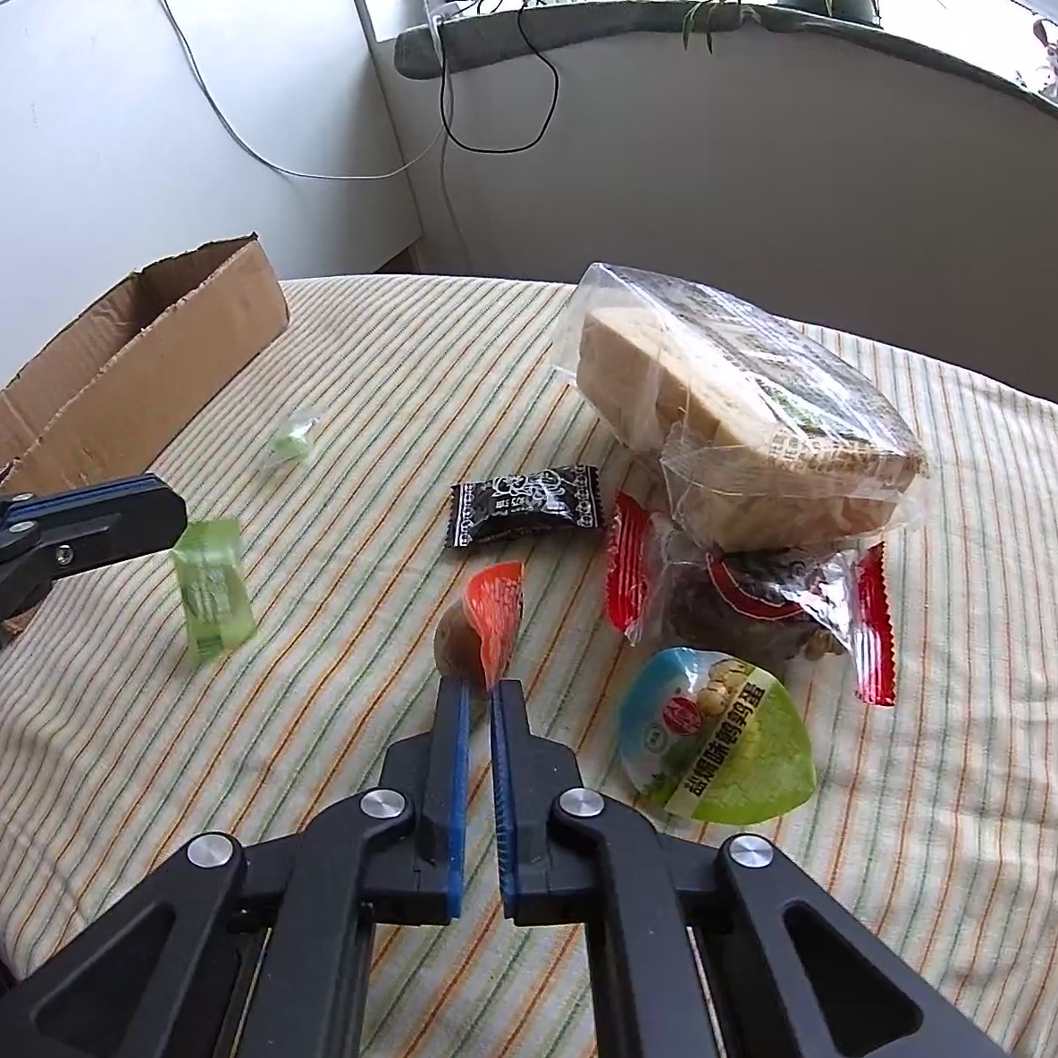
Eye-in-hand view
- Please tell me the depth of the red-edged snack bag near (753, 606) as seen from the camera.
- about 0.118 m
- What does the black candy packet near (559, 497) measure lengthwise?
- about 0.051 m
